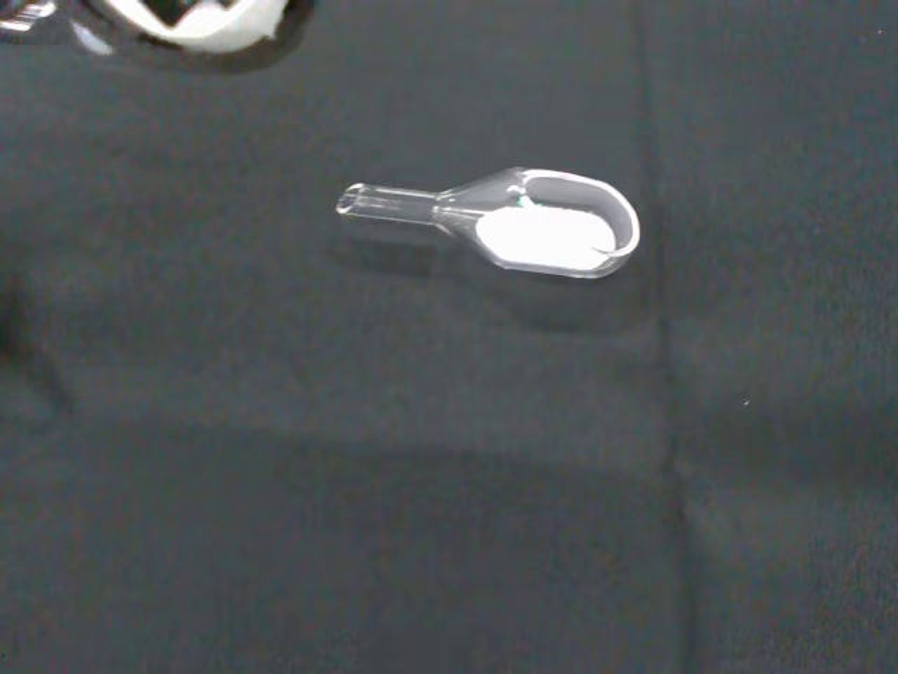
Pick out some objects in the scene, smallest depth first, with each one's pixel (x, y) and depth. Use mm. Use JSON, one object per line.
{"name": "white powder", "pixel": [567, 239], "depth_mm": 303}
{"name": "clear glass weighing scoop", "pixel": [553, 222], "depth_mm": 304}

